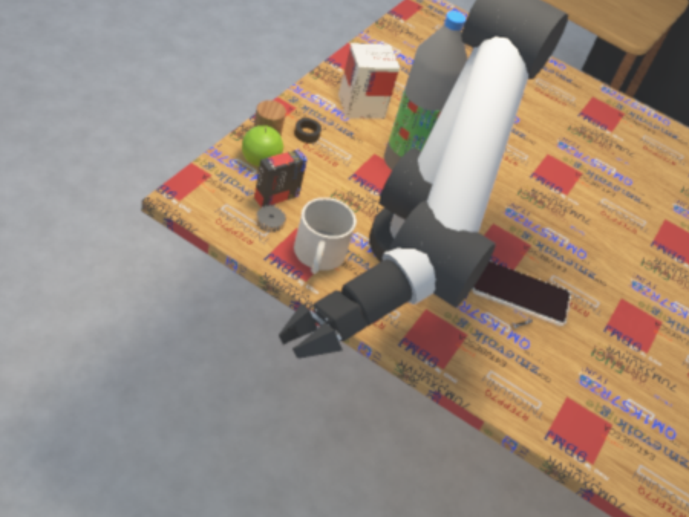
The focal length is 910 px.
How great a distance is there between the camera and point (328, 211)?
1440 millimetres

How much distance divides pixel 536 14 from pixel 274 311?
1168mm

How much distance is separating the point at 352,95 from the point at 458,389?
0.593 metres

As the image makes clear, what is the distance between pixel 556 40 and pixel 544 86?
1.950 feet

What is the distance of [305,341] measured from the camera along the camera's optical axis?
1167mm

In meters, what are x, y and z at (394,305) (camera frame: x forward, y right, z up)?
(1.212, 0.066, -0.062)

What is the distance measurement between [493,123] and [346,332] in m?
0.348

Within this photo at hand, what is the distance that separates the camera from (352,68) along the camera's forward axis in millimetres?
1622

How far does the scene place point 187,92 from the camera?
2676 mm

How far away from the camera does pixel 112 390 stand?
6.522 ft

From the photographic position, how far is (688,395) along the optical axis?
140.3 cm

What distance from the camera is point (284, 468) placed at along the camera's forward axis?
76.64 inches

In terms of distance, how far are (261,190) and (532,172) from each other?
0.532 metres

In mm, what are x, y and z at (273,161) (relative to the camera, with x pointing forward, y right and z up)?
(1435, -112, 153)

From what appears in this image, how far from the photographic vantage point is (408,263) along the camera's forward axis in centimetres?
120.7

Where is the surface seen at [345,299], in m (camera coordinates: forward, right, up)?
(1.206, 0.001, -0.053)

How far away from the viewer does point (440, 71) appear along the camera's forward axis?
1.431m

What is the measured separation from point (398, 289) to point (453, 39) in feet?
1.476
